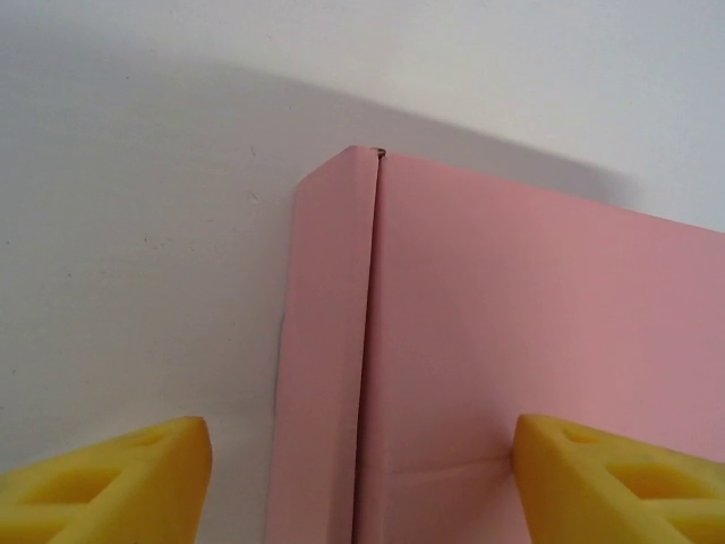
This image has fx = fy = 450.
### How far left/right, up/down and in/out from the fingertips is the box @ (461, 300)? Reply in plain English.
1in right, 1in up and 0in forward from the fingertips.

